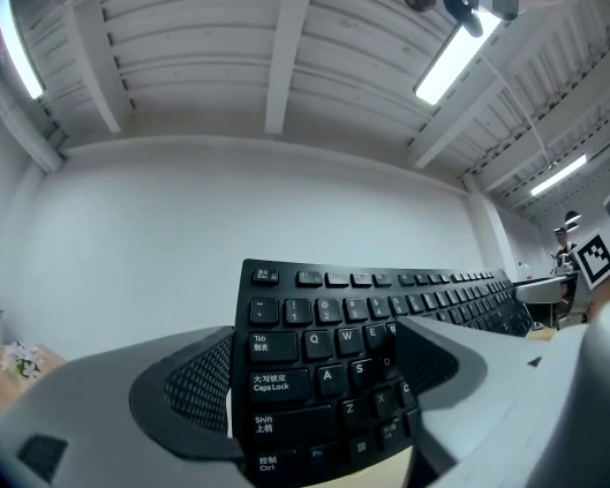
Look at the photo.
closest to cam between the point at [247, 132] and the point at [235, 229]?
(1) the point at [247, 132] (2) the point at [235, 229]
2
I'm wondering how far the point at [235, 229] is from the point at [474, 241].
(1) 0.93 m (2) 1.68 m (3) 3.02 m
3
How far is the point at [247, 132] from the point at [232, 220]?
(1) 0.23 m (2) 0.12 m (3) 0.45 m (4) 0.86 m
4
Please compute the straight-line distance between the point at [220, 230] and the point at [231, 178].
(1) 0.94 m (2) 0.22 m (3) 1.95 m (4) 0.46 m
4
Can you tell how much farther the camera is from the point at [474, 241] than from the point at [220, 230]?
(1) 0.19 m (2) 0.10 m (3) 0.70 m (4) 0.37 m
3
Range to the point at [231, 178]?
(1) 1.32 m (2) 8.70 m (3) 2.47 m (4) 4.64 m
1
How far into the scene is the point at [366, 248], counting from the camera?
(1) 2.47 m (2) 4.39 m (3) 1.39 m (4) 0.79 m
3
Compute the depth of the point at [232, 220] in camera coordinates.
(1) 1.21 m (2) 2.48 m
1
